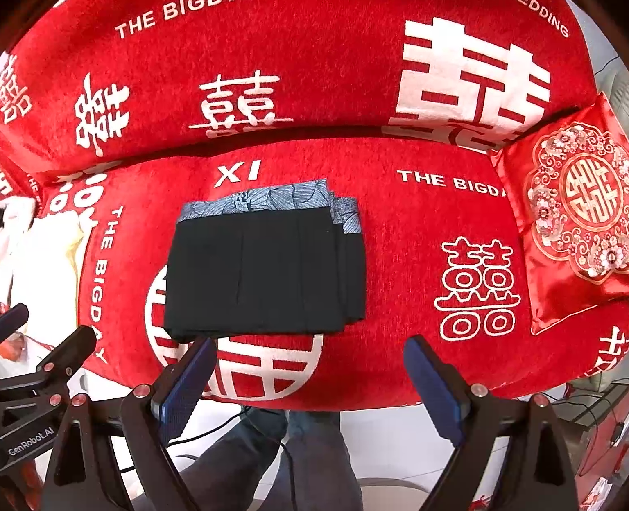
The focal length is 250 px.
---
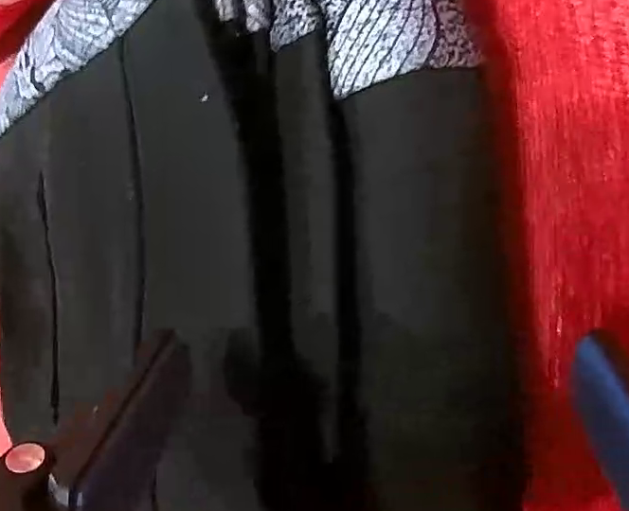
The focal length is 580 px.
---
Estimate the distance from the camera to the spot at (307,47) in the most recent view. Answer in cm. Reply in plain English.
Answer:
From where the picture was taken, the spot at (307,47) in the most recent view is about 13.2 centimetres away.
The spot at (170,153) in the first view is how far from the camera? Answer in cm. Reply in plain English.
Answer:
The spot at (170,153) in the first view appears at a camera distance of 47.0 centimetres.
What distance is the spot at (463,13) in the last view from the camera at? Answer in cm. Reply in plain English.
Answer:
The camera is separated from the spot at (463,13) in the last view by 13.0 centimetres.
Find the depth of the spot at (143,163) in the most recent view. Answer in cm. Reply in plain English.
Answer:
Relative to the camera, the spot at (143,163) in the most recent view sits at a depth of 15.1 centimetres.
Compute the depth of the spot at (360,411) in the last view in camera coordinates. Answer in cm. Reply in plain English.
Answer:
From the lens, the spot at (360,411) in the last view is about 13.0 centimetres away.
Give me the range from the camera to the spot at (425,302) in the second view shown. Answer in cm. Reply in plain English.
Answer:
The photo places the spot at (425,302) in the second view shown at a depth of 12.4 centimetres.
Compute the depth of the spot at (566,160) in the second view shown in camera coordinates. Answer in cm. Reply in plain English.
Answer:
The spot at (566,160) in the second view shown appears at a camera distance of 13.8 centimetres.
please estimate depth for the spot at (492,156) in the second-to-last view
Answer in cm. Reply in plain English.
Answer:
The distance from the camera to the spot at (492,156) in the second-to-last view is 44.6 centimetres.
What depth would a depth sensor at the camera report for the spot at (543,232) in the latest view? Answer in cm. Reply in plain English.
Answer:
The spot at (543,232) in the latest view has a depth from the camera of 14.3 centimetres.
